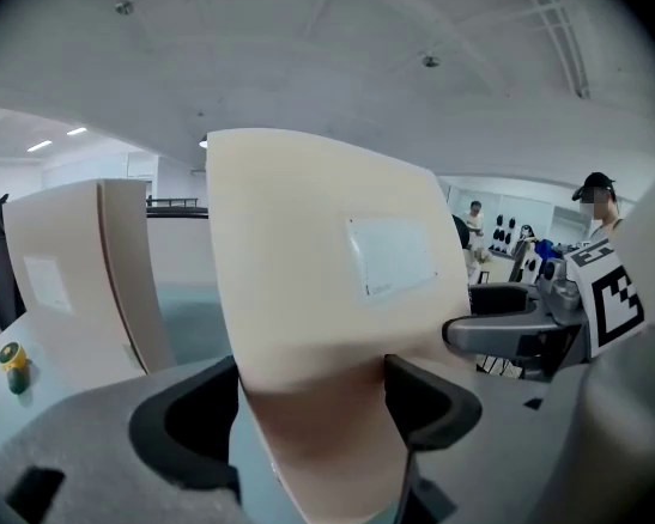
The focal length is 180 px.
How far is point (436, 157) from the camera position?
3018 mm

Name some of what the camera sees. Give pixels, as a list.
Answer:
- held box (313, 263)

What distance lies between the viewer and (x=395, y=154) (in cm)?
397.5

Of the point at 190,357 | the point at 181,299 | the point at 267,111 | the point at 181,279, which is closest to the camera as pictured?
the point at 190,357

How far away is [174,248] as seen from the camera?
1.581 feet

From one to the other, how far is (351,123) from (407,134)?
4.774 feet

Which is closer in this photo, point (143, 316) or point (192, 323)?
point (143, 316)

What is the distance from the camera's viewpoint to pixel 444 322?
142mm

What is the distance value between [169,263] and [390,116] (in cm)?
496.1

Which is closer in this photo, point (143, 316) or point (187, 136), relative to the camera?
point (143, 316)

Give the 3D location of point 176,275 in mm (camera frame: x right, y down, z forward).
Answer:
(-531, 46, 512)

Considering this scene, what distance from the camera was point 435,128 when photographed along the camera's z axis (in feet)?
9.407

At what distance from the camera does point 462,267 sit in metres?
0.180

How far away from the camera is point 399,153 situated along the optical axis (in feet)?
12.652

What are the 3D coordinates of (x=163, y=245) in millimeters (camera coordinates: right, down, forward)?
(-545, -59, 464)

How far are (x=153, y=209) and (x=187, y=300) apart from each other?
1.113 feet

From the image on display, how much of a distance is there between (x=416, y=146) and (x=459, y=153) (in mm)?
1074

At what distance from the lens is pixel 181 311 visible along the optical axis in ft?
1.313
